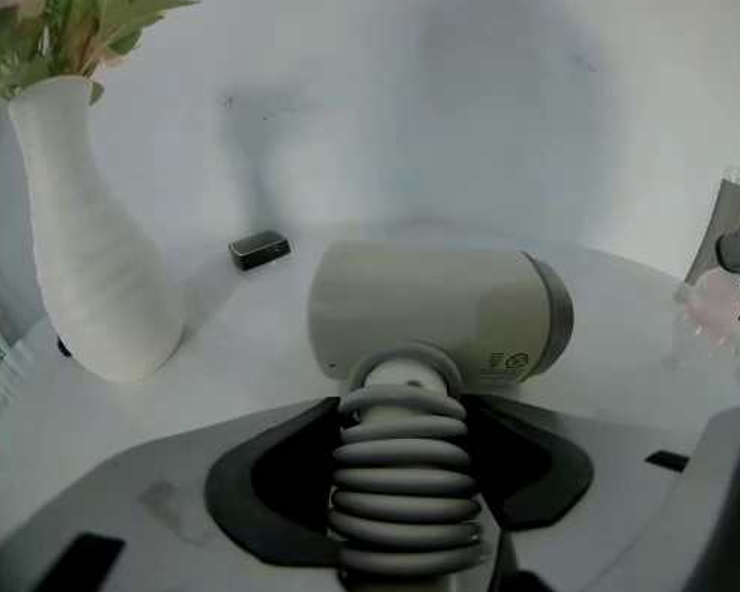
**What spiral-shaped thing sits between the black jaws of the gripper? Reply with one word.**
Coil

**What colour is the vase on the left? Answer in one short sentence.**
The vase is white.

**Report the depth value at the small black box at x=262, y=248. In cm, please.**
26.2 cm

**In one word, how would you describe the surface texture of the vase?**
Rippled

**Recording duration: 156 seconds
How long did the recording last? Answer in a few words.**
156 seconds

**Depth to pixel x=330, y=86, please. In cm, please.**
25.0 cm

